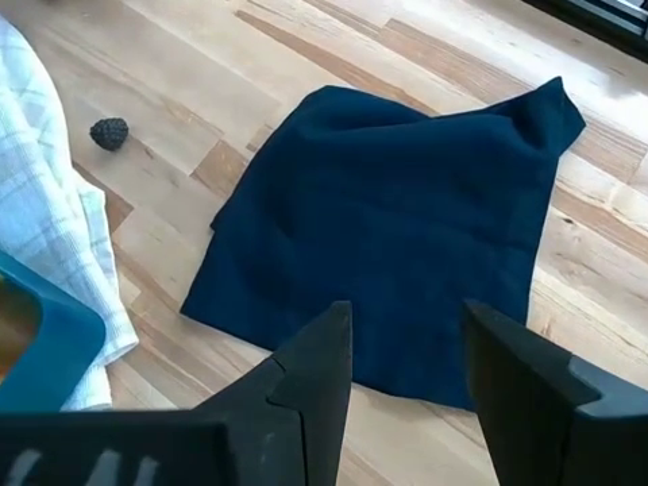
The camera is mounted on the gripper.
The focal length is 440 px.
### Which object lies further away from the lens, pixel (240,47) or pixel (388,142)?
pixel (240,47)

